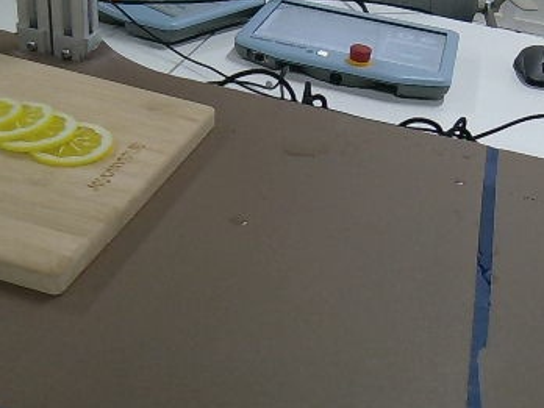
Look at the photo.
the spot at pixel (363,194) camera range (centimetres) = 54.5
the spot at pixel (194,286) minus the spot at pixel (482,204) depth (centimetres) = -11.4
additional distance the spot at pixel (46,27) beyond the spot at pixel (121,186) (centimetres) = 17.2
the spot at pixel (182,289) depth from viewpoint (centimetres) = 43.4
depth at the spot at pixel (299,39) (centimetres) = 100.6
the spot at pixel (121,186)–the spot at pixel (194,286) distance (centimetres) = 9.4
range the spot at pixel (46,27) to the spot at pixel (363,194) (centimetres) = 32.3
